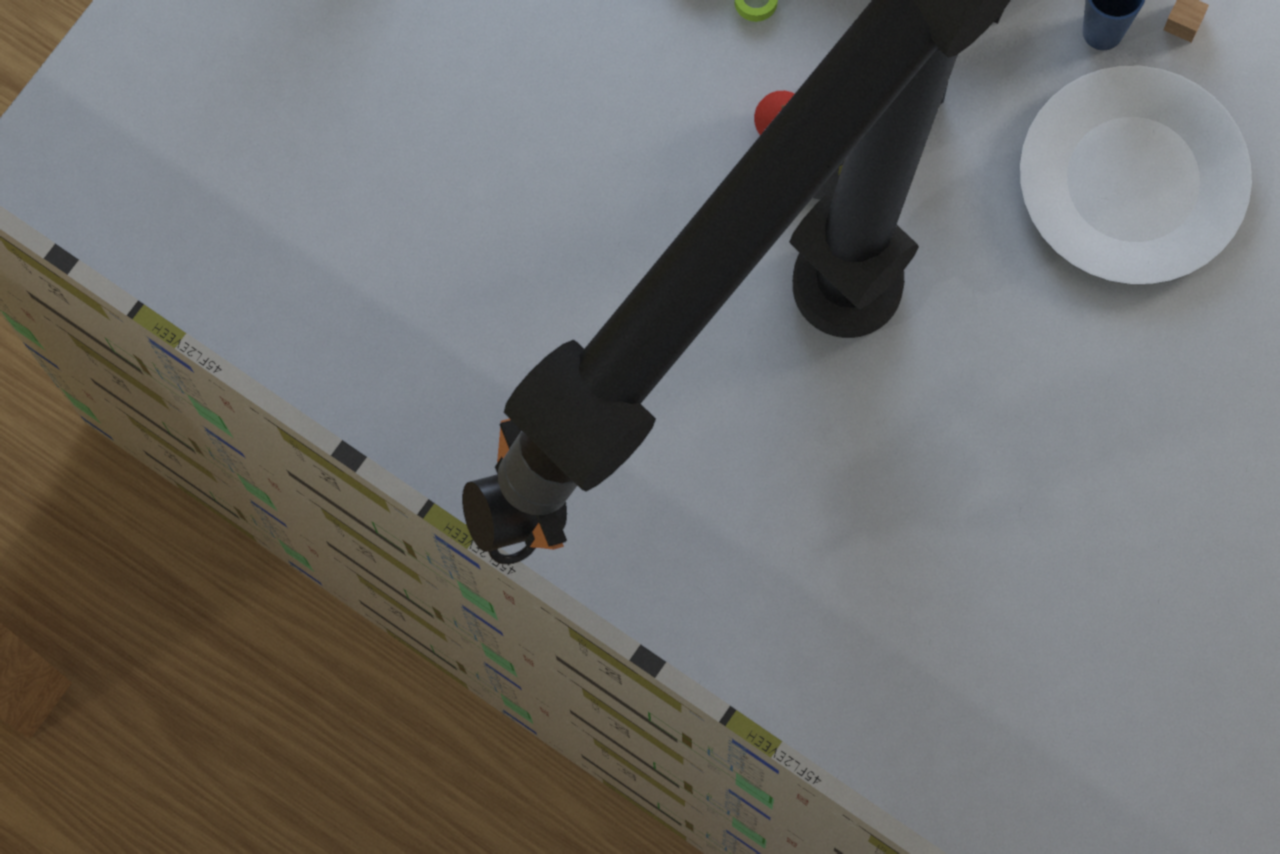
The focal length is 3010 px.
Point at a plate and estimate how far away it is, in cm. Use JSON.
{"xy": [1135, 174], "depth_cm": 332.2}
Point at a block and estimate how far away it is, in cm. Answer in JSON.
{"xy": [1186, 18], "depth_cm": 333.4}
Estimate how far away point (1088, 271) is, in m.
3.28
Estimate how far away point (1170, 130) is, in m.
3.33
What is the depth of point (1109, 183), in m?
3.32
